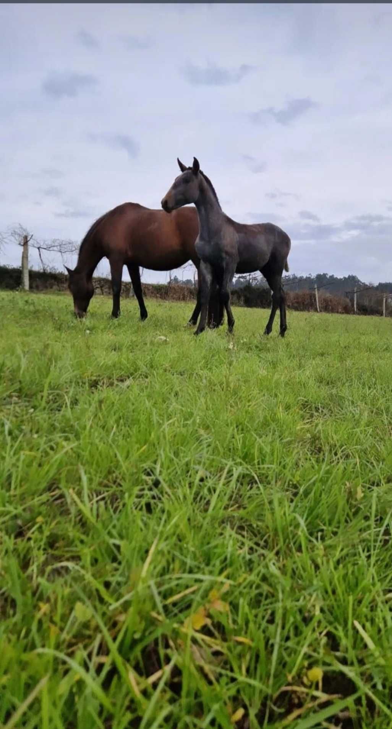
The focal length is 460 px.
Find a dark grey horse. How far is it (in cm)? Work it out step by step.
Pixel: (230, 245)
Edges: (177, 159), (285, 329)
Size in pixels = sqrt((285 - 177)**2 + (329 - 159)**2) = 201 px
Real size ~ 213.3 cm
Depth = focal length * real size / size in pixels = 460 * 213.3 / 201 = 488.1 cm
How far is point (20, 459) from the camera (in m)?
1.781
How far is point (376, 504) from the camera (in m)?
1.890
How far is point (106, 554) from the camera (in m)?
1.577
